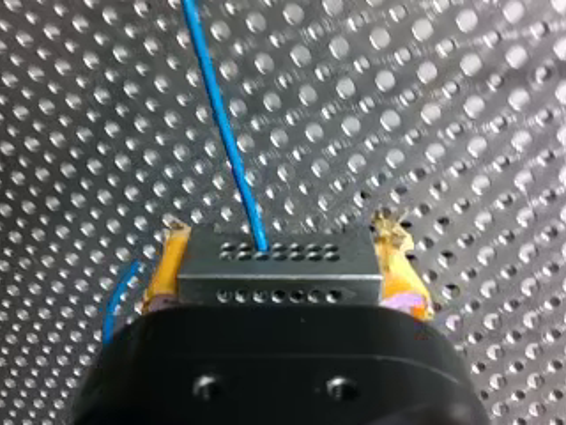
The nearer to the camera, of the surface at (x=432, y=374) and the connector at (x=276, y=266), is the surface at (x=432, y=374).
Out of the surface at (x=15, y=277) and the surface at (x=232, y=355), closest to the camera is the surface at (x=232, y=355).
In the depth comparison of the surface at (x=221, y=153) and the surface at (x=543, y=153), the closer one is the surface at (x=543, y=153).
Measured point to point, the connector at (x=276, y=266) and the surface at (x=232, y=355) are 3.7 centimeters apart.
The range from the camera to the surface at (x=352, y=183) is 28.9 centimeters.
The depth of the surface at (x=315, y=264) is 11.3 centimeters.
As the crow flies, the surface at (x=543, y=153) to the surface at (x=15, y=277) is 34.8 centimeters.
